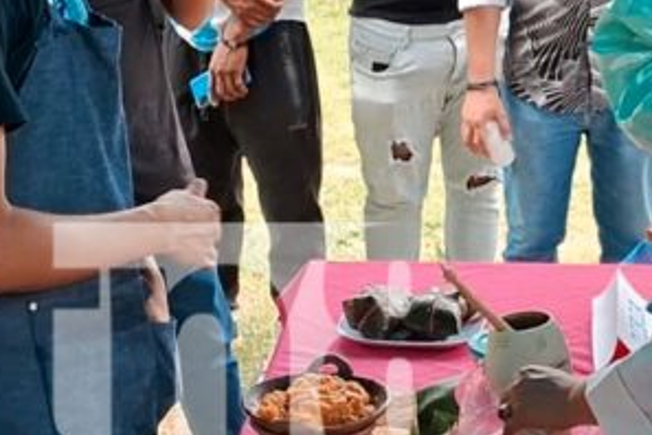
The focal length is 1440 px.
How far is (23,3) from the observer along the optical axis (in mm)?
1835

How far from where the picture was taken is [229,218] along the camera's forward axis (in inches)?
184

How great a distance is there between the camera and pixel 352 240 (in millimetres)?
5752

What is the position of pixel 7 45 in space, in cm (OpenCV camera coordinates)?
(-39, -21, 181)

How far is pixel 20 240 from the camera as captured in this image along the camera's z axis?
182cm

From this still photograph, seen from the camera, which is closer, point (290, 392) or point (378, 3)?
point (290, 392)

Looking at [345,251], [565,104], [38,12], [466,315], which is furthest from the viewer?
[345,251]

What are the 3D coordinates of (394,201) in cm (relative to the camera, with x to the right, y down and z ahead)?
(21, -5, 448)

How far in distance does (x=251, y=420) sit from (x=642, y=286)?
1.17 meters

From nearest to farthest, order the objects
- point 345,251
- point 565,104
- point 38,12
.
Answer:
point 38,12 < point 565,104 < point 345,251

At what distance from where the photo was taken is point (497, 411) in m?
2.15

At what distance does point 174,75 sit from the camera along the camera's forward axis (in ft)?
14.5

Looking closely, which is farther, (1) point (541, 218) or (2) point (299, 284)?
(1) point (541, 218)

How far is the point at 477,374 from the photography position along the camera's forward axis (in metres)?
2.34

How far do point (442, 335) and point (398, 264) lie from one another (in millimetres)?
462

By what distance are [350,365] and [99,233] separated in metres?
0.65

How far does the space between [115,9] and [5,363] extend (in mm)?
1126

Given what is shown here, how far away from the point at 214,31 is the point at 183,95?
220mm

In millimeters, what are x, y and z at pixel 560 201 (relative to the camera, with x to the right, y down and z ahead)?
(667, -46, 4045)

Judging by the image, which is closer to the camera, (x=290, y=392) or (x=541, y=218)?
(x=290, y=392)

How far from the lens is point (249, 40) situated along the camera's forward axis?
4.30m

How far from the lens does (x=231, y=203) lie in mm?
4630

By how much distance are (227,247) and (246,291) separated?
24.4 inches
